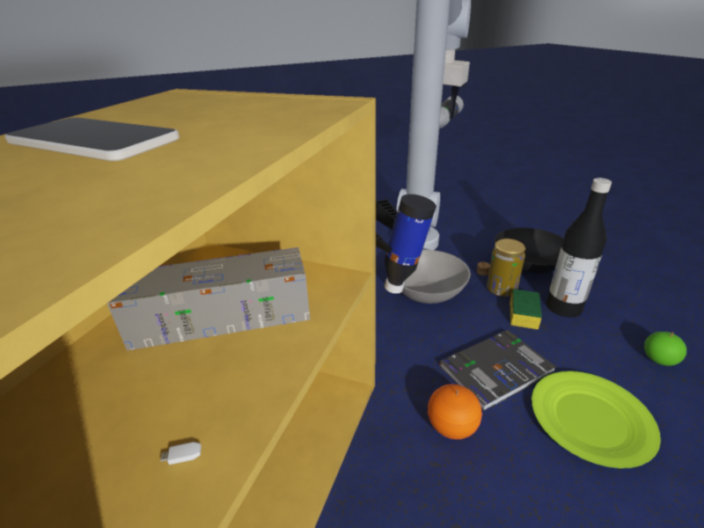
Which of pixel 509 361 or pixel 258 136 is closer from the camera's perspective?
pixel 258 136

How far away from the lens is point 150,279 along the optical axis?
50.1 centimetres

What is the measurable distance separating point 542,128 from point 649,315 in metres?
1.556

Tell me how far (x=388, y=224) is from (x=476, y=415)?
0.334m

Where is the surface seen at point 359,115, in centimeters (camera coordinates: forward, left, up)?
(47.0, -0.8, 16.6)

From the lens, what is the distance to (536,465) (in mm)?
637

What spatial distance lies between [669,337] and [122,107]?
0.962 metres

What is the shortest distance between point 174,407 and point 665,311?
1.013 metres

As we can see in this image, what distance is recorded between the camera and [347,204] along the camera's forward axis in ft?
1.912

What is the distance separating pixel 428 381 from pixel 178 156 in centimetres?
60.8

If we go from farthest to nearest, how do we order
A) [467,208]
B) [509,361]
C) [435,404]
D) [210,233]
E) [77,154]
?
[467,208] > [509,361] > [210,233] > [435,404] > [77,154]

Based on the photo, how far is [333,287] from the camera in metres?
0.600

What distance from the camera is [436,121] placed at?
1020mm

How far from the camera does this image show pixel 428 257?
1065 mm

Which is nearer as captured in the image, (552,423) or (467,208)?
(552,423)

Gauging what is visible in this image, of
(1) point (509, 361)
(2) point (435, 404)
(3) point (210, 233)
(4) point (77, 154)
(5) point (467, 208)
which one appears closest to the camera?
(4) point (77, 154)

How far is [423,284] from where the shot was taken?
1.038 metres

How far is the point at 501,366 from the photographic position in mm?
789

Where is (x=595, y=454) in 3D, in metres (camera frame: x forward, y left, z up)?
(0.637, -0.369, -0.289)

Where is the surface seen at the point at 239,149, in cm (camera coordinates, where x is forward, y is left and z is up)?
(35.0, 9.3, 9.6)

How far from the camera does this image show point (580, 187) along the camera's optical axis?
1.535 m

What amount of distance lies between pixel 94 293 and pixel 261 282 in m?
0.304
